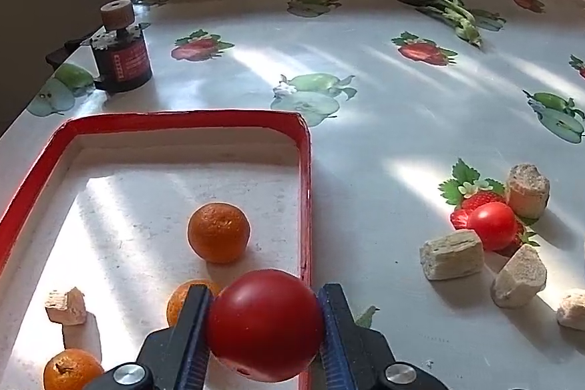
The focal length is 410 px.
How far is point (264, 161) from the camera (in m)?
0.316
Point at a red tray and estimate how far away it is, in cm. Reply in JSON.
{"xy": [4, 233], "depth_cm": 24.5}
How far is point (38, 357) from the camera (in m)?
0.203
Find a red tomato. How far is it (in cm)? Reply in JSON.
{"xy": [264, 326], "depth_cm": 9.9}
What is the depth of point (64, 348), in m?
0.209
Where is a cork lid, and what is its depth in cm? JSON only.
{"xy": [117, 15], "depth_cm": 36.5}
